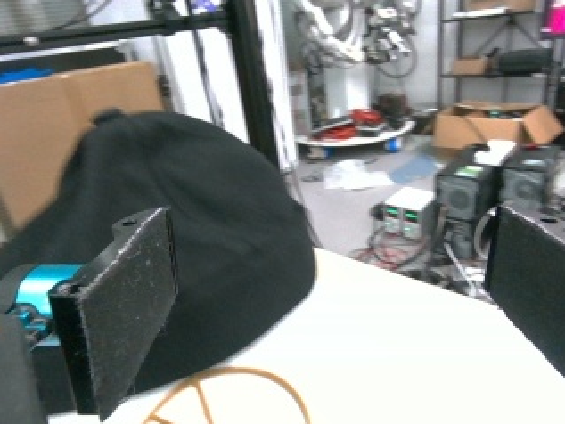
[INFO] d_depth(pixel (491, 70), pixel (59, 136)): 1.12 m.
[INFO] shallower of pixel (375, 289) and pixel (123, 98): Pixel (375, 289).
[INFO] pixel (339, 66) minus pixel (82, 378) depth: 2.84 m.
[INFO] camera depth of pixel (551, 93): 2.48 m.
